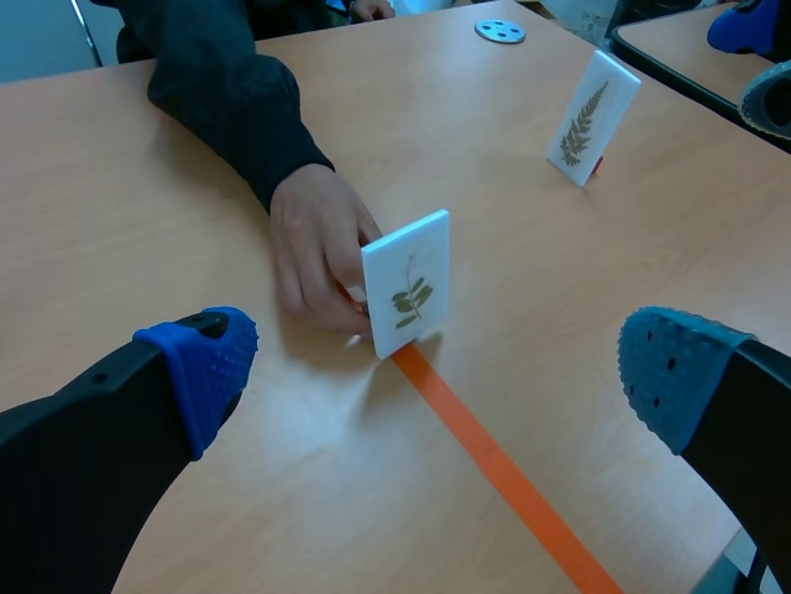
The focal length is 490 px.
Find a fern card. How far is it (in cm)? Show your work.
Location: (591, 118)
Edges: (564, 173), (619, 64)
Span in the image = √((619 − 564)² + (173 − 64)²) = 122 px
True span ≈ 10.7 cm
Distance from the camera = focal length × true span / span in the image = 490 × 10.7 / 122 = 43.0 cm
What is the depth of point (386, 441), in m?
0.295
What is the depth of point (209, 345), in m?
0.093
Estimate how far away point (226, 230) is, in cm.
38.2
